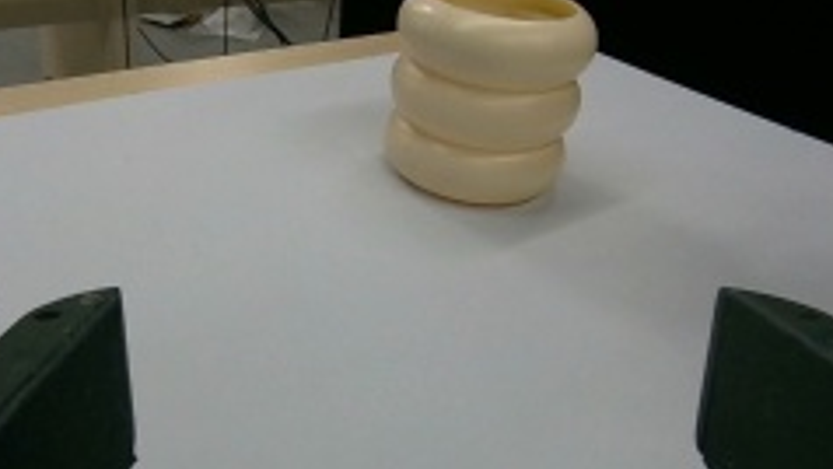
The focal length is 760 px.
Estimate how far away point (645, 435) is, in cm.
27.4
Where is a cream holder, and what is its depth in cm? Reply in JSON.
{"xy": [498, 40], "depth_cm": 35.7}
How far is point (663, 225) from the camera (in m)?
0.40
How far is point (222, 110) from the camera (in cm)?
51.3
